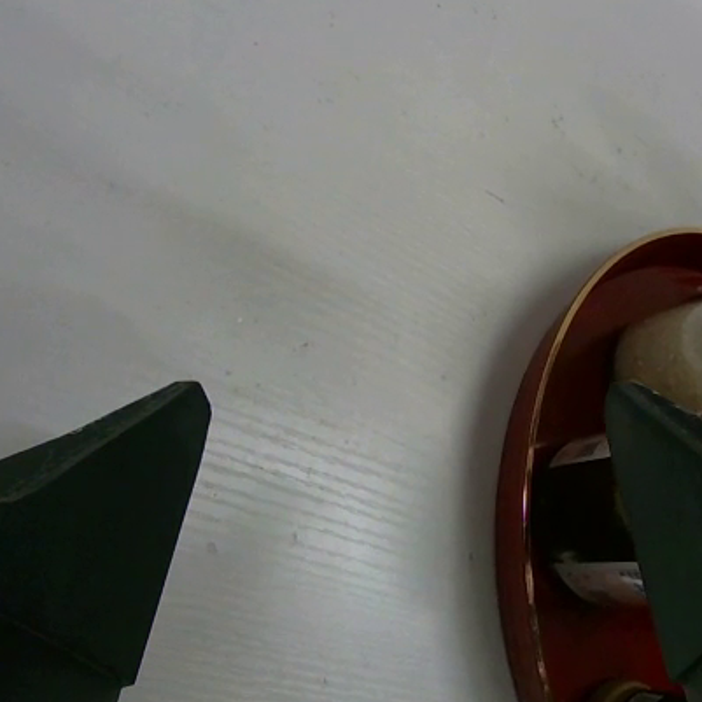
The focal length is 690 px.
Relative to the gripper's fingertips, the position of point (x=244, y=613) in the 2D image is lower.
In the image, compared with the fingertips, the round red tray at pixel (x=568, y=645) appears lower.
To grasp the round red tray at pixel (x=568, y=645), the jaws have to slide right.
